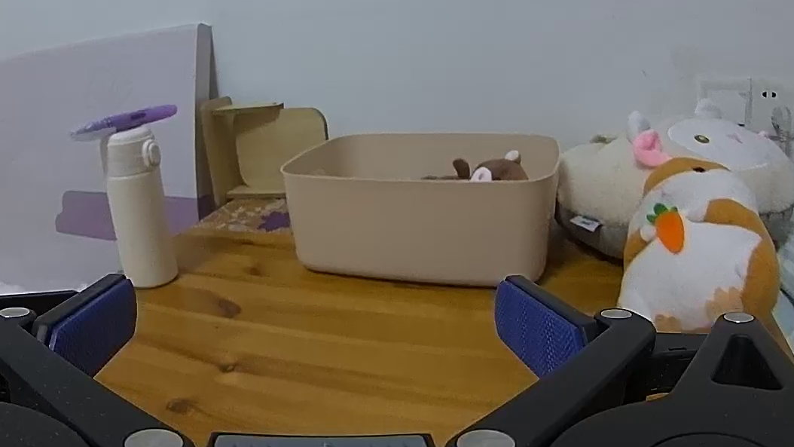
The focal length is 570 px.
**Depth from the camera, the hamster plush as reference: is the bottle farther or closer?**
Farther.

**With an aperture of 400 mm, is the gripper too narrow for the container at (x=422, y=218)? True or false?**
False.

**Which way along the image's horizontal axis does the container at (x=422, y=218) need to go to meet the hamster plush? Reply with left or right.**
Right.

**In the wrist camera image, does the bottle need to be moved right or left to be at the container at (x=422, y=218)?**
Right.

**Imagine the robot picked up the hamster plush and placed it at the container at (x=422, y=218). Would it have moved the object closer to the camera or farther from the camera?**
Farther.

